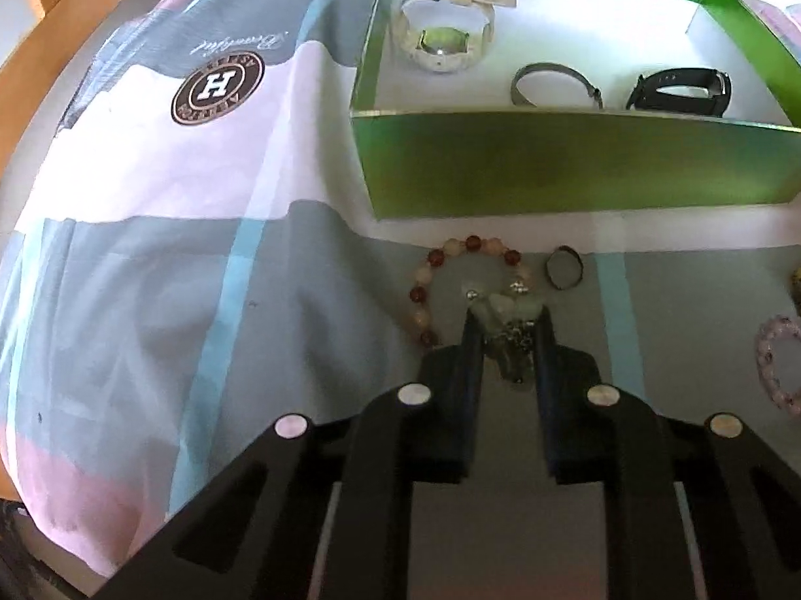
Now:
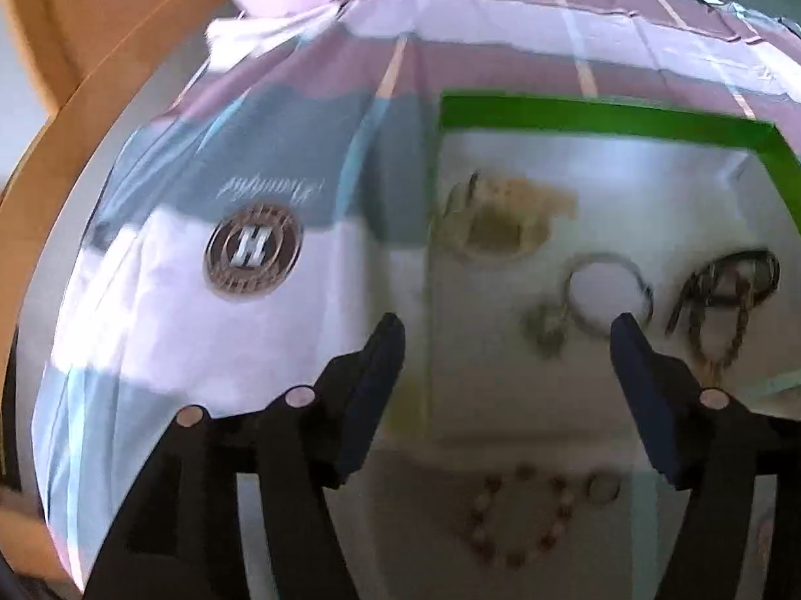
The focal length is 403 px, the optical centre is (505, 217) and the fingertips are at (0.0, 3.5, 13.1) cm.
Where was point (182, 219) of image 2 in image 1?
[154, 74]
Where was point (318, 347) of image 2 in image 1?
[268, 147]
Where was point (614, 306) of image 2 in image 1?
[563, 102]
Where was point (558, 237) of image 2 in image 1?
[507, 52]
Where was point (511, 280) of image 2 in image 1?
[460, 82]
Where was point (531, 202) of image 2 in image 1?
[477, 11]
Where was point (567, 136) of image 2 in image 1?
out of view
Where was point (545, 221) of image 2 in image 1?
[492, 34]
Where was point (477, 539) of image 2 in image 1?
[418, 323]
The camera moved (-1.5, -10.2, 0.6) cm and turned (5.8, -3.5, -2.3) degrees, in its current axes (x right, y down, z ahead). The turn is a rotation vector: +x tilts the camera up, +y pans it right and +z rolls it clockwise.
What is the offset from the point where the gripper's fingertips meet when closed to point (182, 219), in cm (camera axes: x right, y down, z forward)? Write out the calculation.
Same point in image 1: (154, 74)
Lens distortion: too large to triangulate
Estimated depth ~ 23.2 cm
Right of the camera ~ -24.5 cm
Down from the camera ~ 0.1 cm
From the fingertips = (right, down, depth) - fingertips = (-24.5, 0.1, 23.2) - (0.0, 3.5, 13.1) = (-24.5, -3.4, 10.1) cm
Between the fingers? no
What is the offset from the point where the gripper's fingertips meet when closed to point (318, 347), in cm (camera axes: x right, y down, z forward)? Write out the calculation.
Same point in image 1: (268, 147)
Lens distortion: too large to triangulate
Estimated depth ~ 21.0 cm
Right of the camera ~ -11.0 cm
Down from the camera ~ 7.6 cm
From the fingertips = (right, down, depth) - fingertips = (-11.0, 7.6, 21.0) - (0.0, 3.5, 13.1) = (-11.0, 4.1, 7.9) cm
Between the fingers? no
